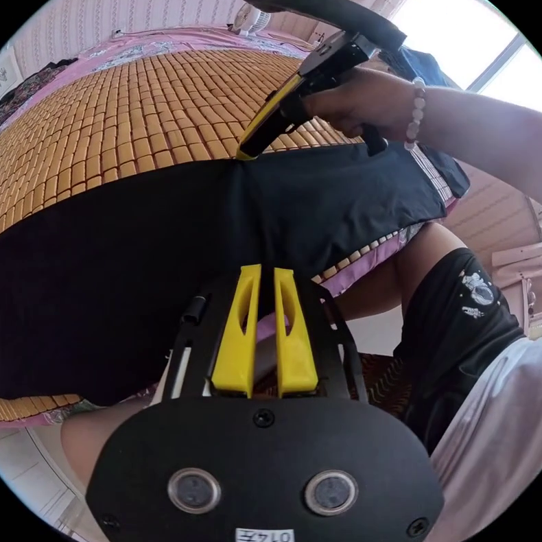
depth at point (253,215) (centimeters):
22.7
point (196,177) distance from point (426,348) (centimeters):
45.6
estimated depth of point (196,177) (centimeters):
22.2
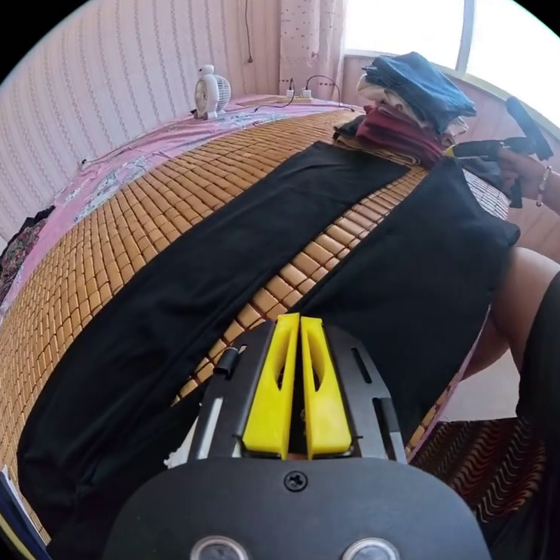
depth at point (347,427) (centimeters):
5.6
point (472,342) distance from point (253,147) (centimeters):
70.6
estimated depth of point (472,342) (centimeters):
18.6
